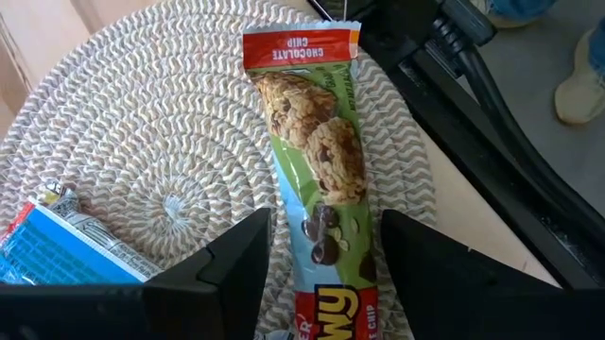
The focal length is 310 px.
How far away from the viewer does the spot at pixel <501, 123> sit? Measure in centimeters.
Estimated at 10.5 centimeters.
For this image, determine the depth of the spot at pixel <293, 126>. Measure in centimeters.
Around 10.0 centimeters.
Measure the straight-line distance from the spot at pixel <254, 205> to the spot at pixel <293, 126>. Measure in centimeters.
~3.8 centimeters
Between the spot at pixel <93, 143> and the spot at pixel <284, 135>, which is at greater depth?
The spot at pixel <93, 143>, I'd say.
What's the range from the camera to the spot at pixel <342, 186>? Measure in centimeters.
The spot at pixel <342, 186> sits about 9.5 centimeters away.
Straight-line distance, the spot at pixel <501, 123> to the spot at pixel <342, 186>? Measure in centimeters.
My estimate is 6.1 centimeters.
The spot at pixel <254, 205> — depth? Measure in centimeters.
It's 12.0 centimeters away.
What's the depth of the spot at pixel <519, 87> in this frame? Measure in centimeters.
Roughly 83.2 centimeters from the viewpoint.
